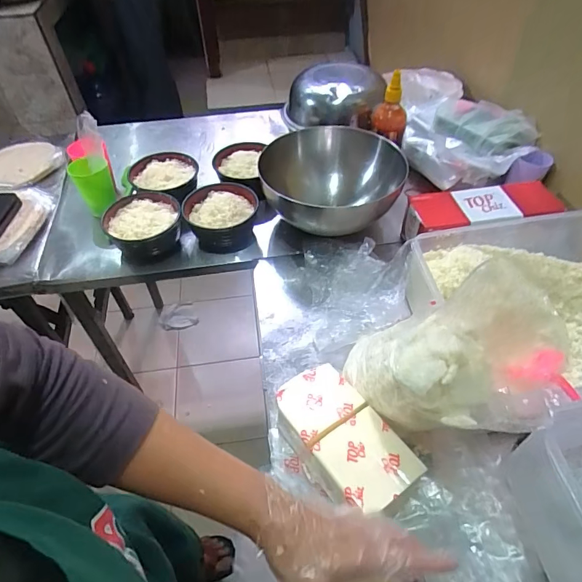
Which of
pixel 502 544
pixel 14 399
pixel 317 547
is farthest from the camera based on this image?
pixel 502 544

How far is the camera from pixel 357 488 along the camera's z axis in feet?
1.450

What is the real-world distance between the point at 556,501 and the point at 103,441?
0.480 m

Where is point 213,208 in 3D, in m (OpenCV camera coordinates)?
(-0.149, -0.157, 0.800)

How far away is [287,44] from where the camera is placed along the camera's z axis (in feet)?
6.777

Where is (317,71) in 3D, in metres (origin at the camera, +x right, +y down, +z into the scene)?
(0.061, -0.509, 0.968)

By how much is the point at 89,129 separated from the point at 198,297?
920 millimetres

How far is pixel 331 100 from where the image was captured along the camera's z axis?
929 millimetres

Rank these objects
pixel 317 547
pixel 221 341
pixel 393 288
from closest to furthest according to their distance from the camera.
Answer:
1. pixel 317 547
2. pixel 393 288
3. pixel 221 341

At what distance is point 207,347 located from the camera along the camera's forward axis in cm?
153.6

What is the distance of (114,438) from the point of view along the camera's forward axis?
0.325 meters

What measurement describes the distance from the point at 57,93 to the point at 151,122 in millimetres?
822

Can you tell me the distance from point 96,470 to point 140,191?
24.84 inches

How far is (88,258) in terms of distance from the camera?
0.806m

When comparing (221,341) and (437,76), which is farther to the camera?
(221,341)

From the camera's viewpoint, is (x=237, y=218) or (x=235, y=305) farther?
(x=235, y=305)

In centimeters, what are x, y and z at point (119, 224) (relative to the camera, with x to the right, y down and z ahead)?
(-32.2, -12.4, 78.3)

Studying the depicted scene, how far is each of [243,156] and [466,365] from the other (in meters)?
0.683

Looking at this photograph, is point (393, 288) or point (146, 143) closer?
point (393, 288)

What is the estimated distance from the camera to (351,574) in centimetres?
33.4

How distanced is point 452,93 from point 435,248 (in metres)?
0.613

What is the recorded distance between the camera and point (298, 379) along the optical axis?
21.49 inches

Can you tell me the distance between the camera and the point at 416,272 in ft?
2.121
